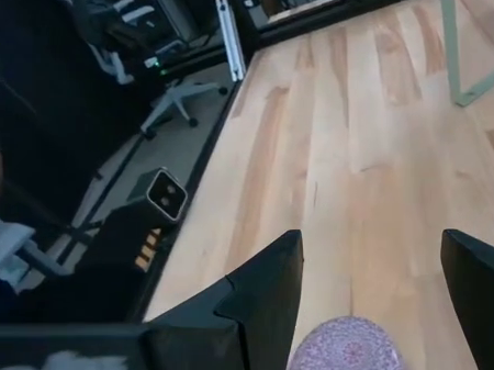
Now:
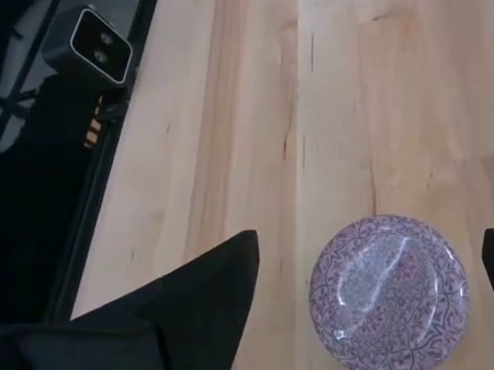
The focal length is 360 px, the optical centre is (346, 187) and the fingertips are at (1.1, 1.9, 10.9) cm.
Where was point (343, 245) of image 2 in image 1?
[314, 338]
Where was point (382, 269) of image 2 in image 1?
[340, 357]
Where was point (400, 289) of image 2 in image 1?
out of view
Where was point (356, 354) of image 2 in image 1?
out of view
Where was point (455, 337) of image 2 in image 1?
out of view
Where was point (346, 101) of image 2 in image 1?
[337, 231]
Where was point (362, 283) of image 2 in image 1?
[325, 367]
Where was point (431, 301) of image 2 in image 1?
out of view
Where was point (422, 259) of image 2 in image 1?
[367, 348]
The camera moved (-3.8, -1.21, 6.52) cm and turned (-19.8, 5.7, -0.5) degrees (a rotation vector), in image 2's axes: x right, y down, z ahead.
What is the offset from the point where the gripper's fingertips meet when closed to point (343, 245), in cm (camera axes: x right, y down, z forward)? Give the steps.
In image 1: (314, 338)
Lens distortion: small
Without the rotation = (314, 338) rotated by (19.8, -5.7, 0.5) degrees = (280, 206)
Shift in x = 280 - 343 = -63 px
Pixels from centre = 280 - 346 = -66 px
Depth = (focal length * move right - pixels from centre * move ahead) / shift = (360 * (-3.8) - (-66) * 6.52) / (-63) = (-1368 - (-430.32)) / (-63) = -937.68 / (-63) = 14.9 cm
Right of the camera = (x - centre x) * depth / focal length = (343 - 346) * 14.9 / 360 = -0.1 cm
Down from the camera = (y - centre y) * depth / focal length = (245 - 187) * 14.9 / 360 = 2.4 cm
Offset = (right, down, depth) - fingertips = (-0.1, 2.4, 14.9) - (1.1, 1.9, 10.9) = (-1.2, 0.5, 4.0) cm
Between the fingers? no
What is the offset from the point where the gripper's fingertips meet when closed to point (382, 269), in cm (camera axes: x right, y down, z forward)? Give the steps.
In image 1: (340, 357)
Lens distortion: small
Without the rotation = (340, 357) rotated by (19.8, -5.7, 0.5) degrees = (305, 222)
Shift in x = 305 - 382 = -77 px
Pixels from centre = 305 - 346 = -41 px
Depth = (focal length * move right - pixels from centre * move ahead) / shift = (360 * (-3.8) - (-41) * 6.52) / (-77) = (-1368 - (-267.32)) / (-77) = -1100.68 / (-77) = 14.3 cm
Right of the camera = (x - centre x) * depth / focal length = (382 - 346) * 14.3 / 360 = 1.4 cm
Down from the camera = (y - centre y) * depth / focal length = (269 - 187) * 14.3 / 360 = 3.3 cm
Offset = (right, down, depth) - fingertips = (1.4, 3.3, 14.3) - (1.1, 1.9, 10.9) = (0.3, 1.4, 3.4) cm
Between the fingers? no
